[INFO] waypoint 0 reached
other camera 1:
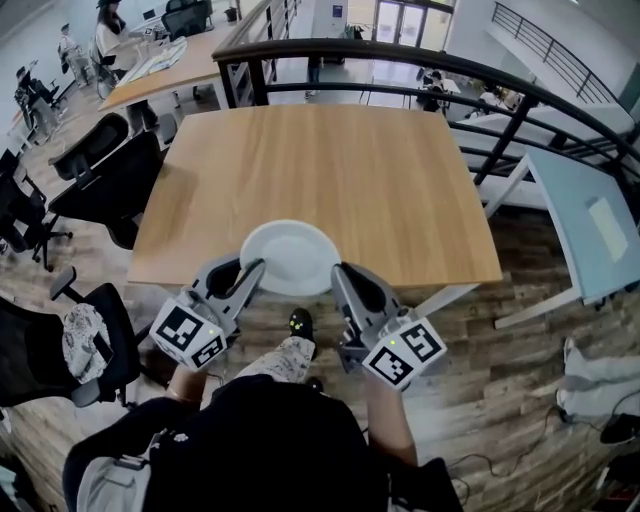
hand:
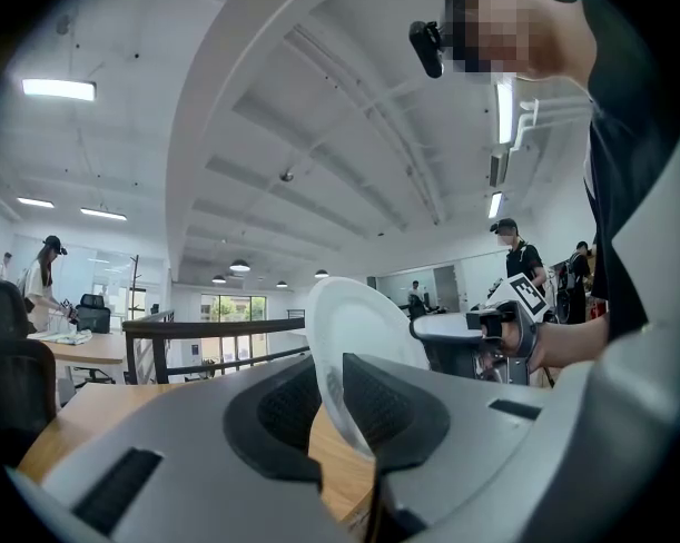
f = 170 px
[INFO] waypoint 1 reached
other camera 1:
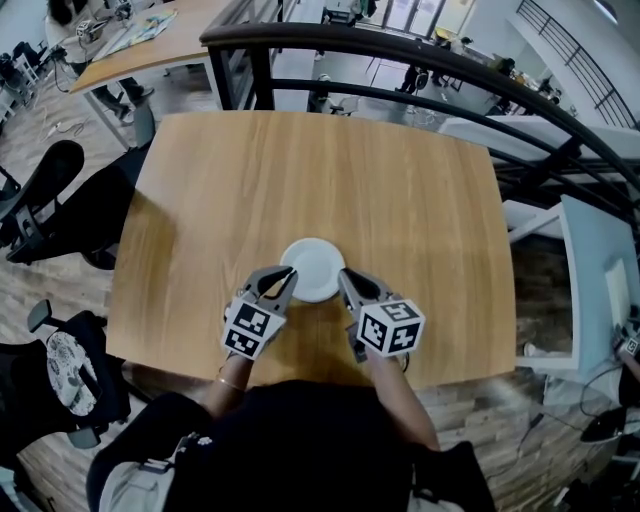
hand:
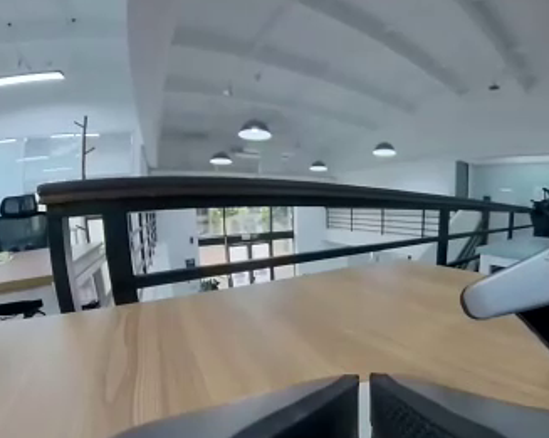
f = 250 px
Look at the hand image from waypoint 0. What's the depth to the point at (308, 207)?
14 feet
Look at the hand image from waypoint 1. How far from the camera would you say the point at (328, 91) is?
18 feet
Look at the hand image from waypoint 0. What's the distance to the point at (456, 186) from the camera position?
11 feet
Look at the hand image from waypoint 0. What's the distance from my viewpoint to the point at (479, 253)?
14 feet
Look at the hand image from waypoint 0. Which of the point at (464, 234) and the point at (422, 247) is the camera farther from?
The point at (422, 247)
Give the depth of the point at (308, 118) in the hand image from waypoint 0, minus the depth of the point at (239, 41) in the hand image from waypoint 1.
-7 feet
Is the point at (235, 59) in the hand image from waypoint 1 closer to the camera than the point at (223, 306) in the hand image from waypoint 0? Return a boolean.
True
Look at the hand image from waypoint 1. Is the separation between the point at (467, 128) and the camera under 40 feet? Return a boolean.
True
